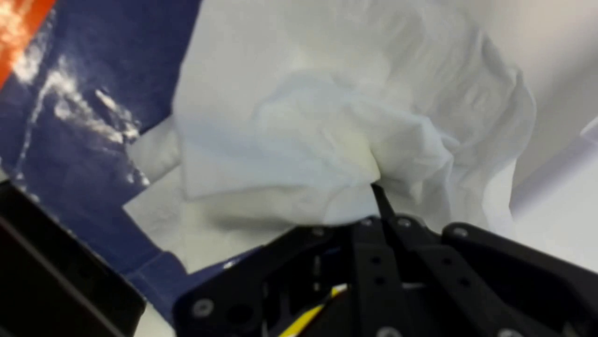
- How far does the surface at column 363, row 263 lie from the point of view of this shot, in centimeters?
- 9.6 cm.
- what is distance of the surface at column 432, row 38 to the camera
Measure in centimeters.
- 13.9 cm.
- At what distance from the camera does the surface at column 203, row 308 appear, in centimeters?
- 8.5 cm.
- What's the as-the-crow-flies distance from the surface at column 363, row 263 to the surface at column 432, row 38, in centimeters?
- 9.7 cm.
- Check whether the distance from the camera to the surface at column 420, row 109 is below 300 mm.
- Yes.
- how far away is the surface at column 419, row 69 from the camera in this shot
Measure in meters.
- 0.142 m.
